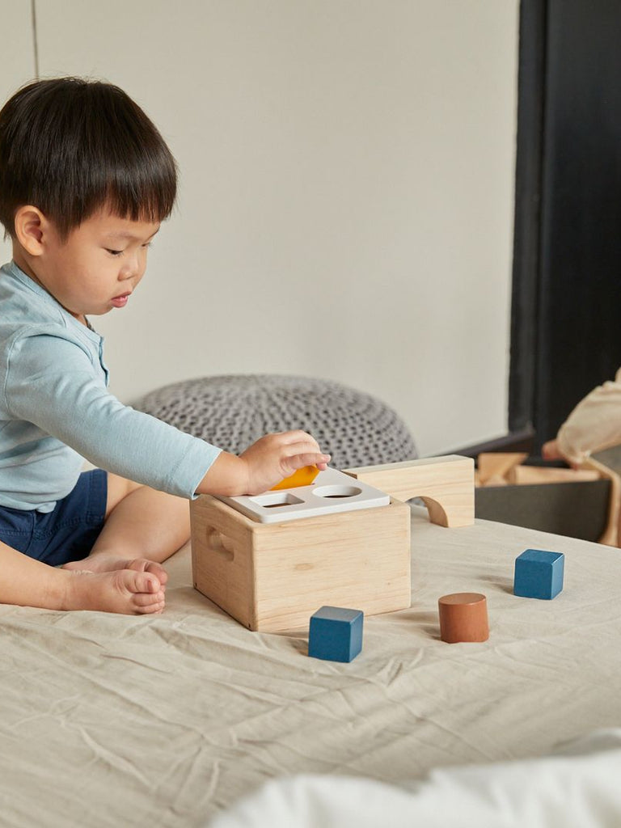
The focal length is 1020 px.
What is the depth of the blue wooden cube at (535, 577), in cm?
90.3
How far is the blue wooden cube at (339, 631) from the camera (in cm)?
77.2
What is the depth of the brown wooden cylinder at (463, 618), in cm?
80.3
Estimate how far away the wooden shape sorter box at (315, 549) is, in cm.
88.5
